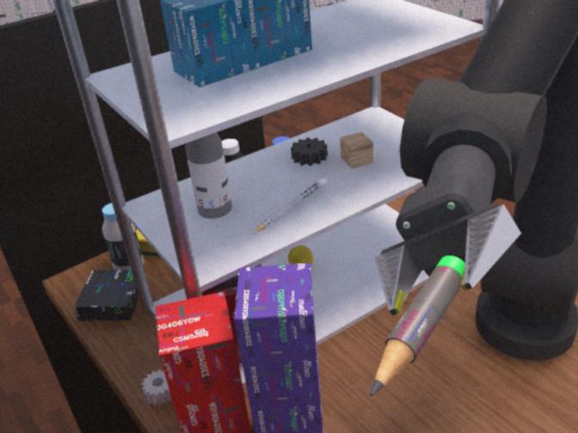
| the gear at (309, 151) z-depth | 84.5 cm |
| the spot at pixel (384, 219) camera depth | 102.7 cm |
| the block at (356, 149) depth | 81.9 cm |
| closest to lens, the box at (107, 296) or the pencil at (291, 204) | The pencil |
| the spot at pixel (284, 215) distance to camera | 75.9 cm |
